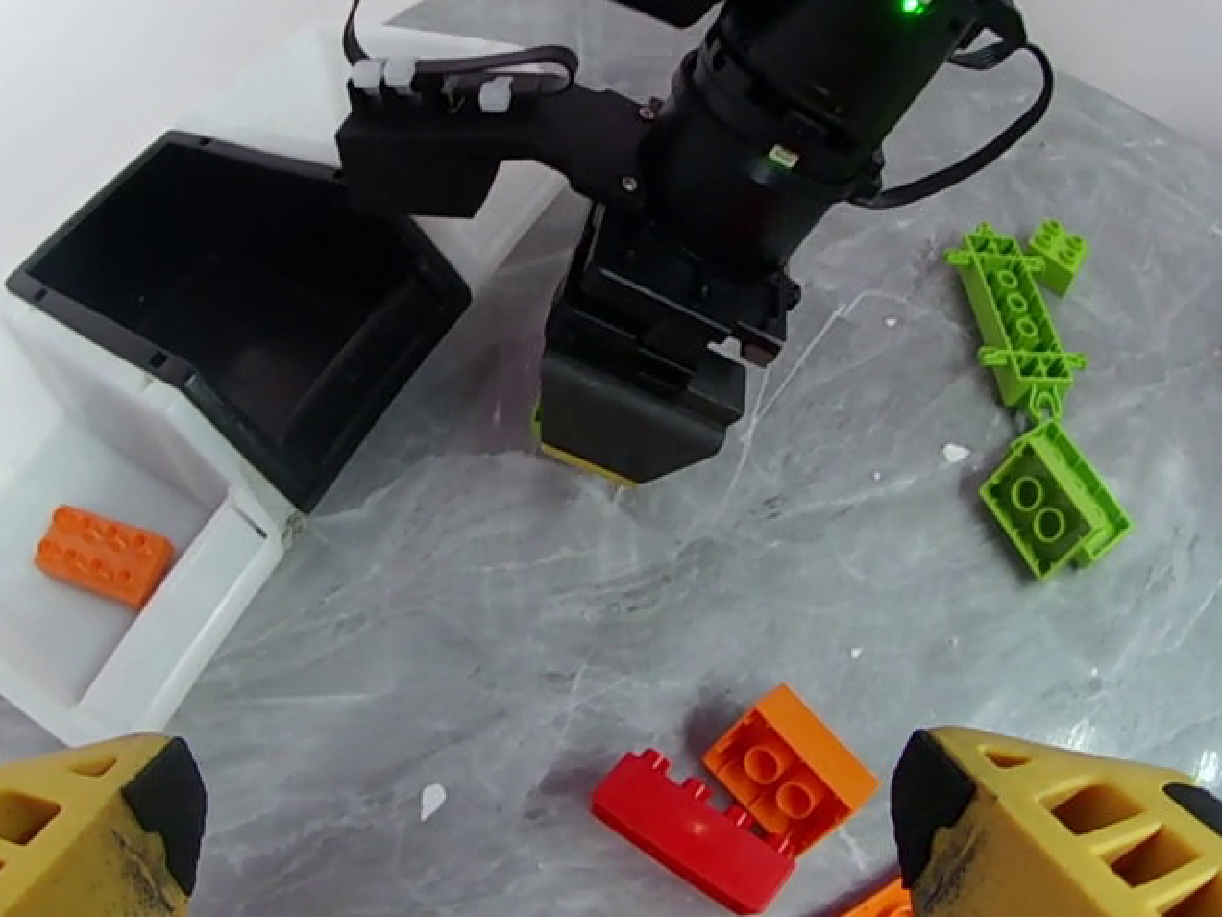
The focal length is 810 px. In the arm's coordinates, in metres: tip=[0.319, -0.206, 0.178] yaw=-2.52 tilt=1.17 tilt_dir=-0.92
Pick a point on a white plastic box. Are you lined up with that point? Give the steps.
White plastic box: pixel (171, 668)
Going straight down, the gripper lands at: (593, 884)
Error right in the image: about -0.140 m
Error up in the image: about 0.061 m
Image right, in the arm's axes = (cos(yaw), sin(yaw)) = (cos(-2.52), sin(-2.52)) = (-0.813, -0.582)
Image up, in the arm's axes = (-sin(yaw), cos(yaw)) = (0.582, -0.813)
Move = error right * image right + error up * image up = -0.140 * (-0.813, -0.582) + 0.061 * (0.582, -0.813) = (0.149, 0.032) m
New position = tip + move = (0.319, -0.206) + (0.149, 0.032) = (0.468, -0.174) m
Length of the move = sqrt(0.149^2 + 0.032^2) = 0.152 m
Lined up (within 0.02 m)? 0.152 >= 0.02, so no
